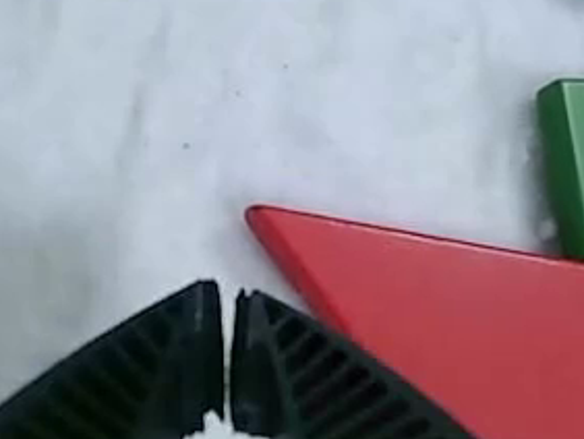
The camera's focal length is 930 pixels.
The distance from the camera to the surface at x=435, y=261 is 0.164 m.
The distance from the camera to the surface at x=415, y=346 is 0.160 m.
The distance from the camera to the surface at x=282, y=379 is 0.110 m.
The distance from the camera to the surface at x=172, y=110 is 0.163 m.
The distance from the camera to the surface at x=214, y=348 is 0.125 m.
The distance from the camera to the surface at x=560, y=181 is 0.180 m.
